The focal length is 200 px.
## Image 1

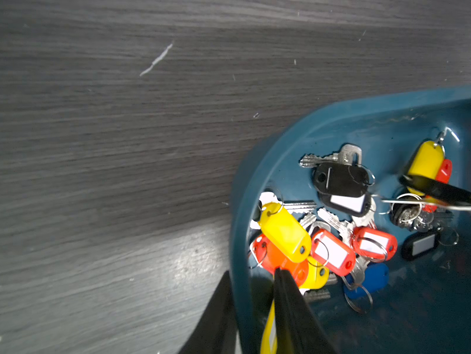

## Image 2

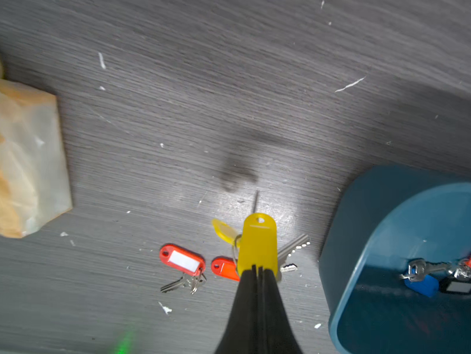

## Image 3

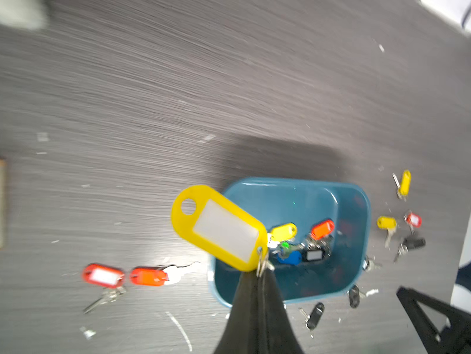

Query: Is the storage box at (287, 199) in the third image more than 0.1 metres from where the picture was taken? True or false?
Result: true
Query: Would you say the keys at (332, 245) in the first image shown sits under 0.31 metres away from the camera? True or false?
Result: true
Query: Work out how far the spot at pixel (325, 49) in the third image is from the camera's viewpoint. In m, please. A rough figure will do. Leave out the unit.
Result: 0.32
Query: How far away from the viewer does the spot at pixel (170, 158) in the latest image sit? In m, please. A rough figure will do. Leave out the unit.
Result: 0.28
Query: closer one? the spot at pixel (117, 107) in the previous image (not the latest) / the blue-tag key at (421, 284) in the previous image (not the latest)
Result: spot at pixel (117, 107) in the previous image (not the latest)
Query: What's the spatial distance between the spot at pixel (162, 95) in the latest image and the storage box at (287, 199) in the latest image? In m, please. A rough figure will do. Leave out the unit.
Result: 0.24
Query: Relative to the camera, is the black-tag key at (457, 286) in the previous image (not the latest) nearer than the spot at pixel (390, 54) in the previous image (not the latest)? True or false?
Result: false
